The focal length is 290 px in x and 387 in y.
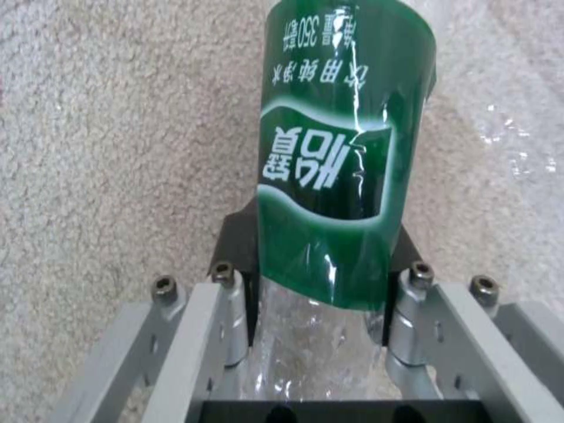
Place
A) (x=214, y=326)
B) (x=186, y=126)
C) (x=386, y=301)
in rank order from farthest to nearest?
(x=186, y=126)
(x=386, y=301)
(x=214, y=326)

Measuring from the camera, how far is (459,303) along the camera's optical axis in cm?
7.5

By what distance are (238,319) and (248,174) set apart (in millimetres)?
69

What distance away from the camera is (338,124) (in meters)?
0.083

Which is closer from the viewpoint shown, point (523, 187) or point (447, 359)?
point (447, 359)

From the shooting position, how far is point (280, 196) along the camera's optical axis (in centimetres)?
9.2

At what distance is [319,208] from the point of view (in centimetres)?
8.6

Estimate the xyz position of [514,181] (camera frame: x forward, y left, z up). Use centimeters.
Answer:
(16.1, -12.9, 1.3)

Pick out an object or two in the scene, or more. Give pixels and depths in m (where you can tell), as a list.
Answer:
- bottle [341, 147]: 0.083 m
- carpet [112, 147]

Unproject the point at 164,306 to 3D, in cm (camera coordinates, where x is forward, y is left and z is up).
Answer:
(8.4, 3.5, -2.1)

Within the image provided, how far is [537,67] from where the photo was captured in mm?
162

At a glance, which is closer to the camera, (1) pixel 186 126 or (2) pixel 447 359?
(2) pixel 447 359

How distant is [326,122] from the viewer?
83mm

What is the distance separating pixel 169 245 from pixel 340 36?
0.106 m

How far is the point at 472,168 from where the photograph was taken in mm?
156

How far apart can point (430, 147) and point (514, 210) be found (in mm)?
59

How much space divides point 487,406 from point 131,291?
139 mm

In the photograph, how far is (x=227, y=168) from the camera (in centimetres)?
14.6
